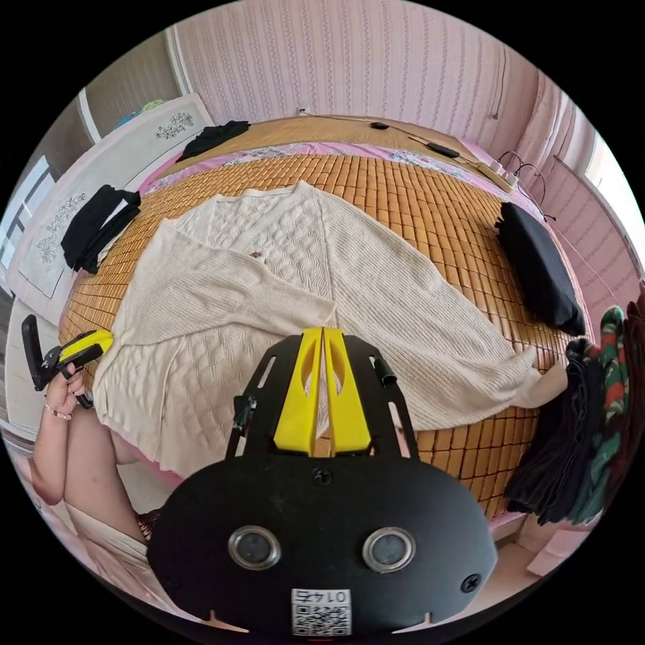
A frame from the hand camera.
Seen from the camera, of the spot at pixel (188, 201) and the spot at pixel (478, 303) the further one is the spot at pixel (188, 201).
Seen from the camera, of the spot at pixel (200, 216) and the spot at pixel (424, 252) the further one is the spot at pixel (200, 216).
Seen from the camera, of the spot at pixel (157, 287) and the spot at pixel (433, 387) the further one is the spot at pixel (157, 287).
Going straight from the spot at pixel (200, 216) to the spot at pixel (188, 201) covers 173 millimetres.
Measured from the camera, the spot at pixel (442, 431) is 173 millimetres away.
